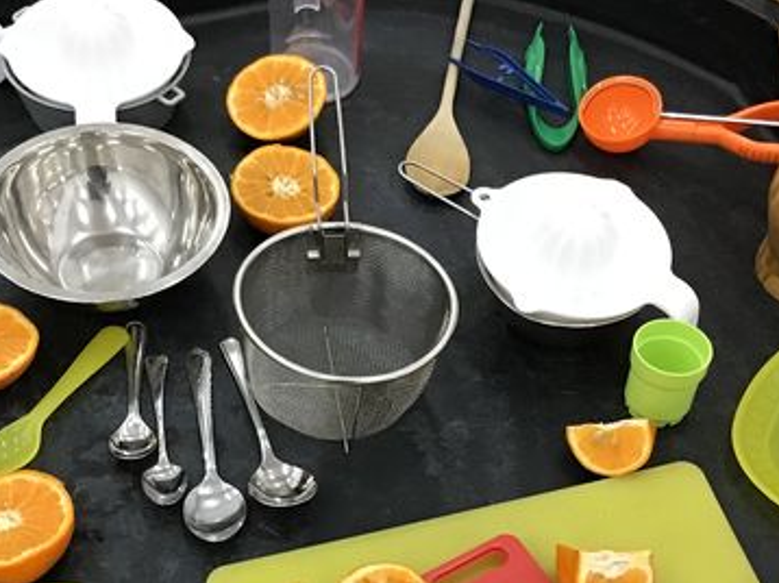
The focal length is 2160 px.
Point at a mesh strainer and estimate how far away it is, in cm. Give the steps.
Pixel: (342, 318)
Opposite edges: (329, 70), (347, 444)
Apparent size = √((347 - 329)² + (444 - 70)²) = 374 px
Real size ≈ 24.6 cm
Depth = focal length · real size / apparent size = 2160 · 24.6 / 374 = 142.1 cm
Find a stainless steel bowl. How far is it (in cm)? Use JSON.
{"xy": [101, 214], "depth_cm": 149.4}
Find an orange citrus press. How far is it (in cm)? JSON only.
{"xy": [649, 120], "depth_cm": 157.2}
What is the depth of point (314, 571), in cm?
134.9
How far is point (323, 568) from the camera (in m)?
1.35
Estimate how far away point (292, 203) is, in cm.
150.5
